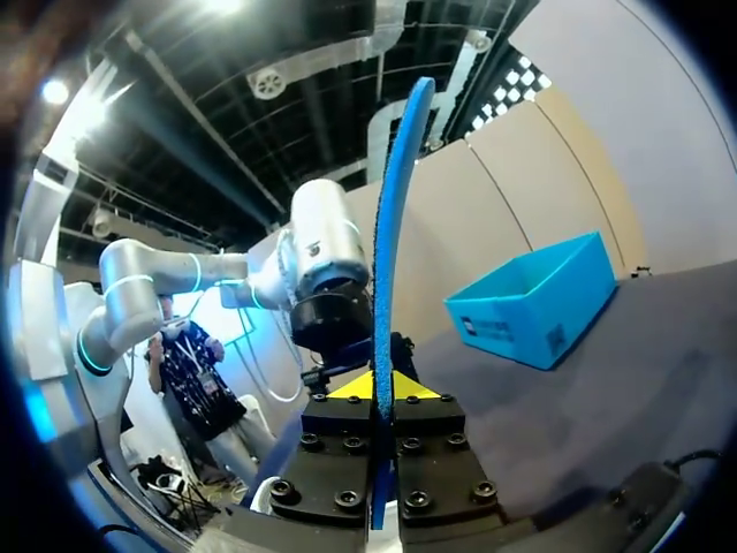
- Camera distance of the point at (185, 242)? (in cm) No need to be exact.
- 460 centimeters
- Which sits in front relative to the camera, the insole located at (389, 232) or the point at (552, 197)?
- The insole located at (389, 232)
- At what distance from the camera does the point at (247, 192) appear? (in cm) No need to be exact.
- 480 centimeters
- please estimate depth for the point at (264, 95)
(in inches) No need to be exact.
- 115 inches
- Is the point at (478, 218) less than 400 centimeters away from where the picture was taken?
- Yes
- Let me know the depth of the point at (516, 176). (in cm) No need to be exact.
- 169 centimeters
